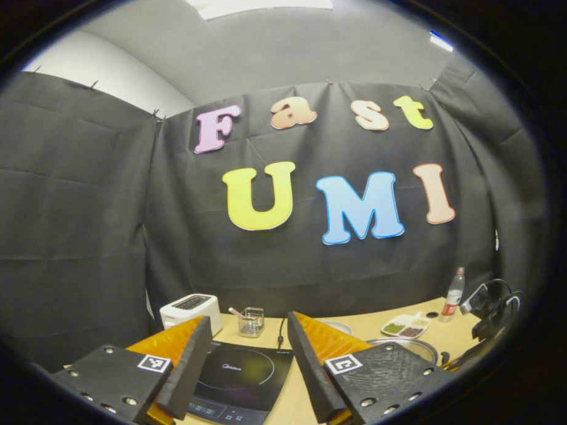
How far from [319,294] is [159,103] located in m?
2.437

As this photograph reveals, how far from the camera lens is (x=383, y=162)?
85.8cm

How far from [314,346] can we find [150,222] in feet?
3.799

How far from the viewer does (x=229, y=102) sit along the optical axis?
1082 millimetres

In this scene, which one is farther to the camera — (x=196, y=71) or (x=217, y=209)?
(x=196, y=71)

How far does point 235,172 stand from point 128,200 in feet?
2.122

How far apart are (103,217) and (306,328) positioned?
1075 millimetres

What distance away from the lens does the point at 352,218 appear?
2.764 ft

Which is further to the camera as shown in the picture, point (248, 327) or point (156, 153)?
point (156, 153)

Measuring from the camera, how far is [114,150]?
79.7cm

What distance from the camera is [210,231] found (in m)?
0.913

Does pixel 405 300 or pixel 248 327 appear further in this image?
pixel 405 300

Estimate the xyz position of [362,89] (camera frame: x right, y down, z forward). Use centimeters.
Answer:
(54.1, -87.9, 95.5)

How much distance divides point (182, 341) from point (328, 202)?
0.832 metres

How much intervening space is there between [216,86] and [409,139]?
2.411m

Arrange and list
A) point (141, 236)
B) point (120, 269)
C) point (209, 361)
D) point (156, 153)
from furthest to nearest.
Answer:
point (156, 153), point (141, 236), point (120, 269), point (209, 361)

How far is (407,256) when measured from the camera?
0.776 meters

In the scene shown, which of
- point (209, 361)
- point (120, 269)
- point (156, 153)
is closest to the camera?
point (209, 361)

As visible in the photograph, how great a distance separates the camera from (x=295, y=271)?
0.843 m

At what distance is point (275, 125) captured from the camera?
0.989 meters

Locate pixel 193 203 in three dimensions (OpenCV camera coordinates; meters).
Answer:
(-0.467, -0.056, 0.951)

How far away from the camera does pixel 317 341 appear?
9.7 centimetres

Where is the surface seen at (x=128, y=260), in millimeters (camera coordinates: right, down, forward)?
(-794, 286, 770)
